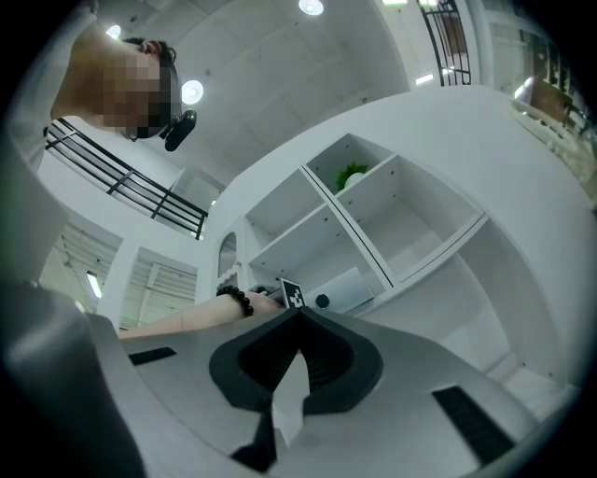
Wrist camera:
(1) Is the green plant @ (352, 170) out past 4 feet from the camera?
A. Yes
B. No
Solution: B.
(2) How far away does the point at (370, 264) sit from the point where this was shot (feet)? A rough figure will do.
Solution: 1 foot.
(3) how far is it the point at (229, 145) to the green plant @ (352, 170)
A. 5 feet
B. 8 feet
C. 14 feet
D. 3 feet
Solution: C.
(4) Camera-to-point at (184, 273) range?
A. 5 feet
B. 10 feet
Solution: A.
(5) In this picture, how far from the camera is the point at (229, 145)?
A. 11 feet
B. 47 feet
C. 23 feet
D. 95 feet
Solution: A.
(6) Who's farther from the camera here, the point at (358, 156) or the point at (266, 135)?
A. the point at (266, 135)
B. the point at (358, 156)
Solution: A.
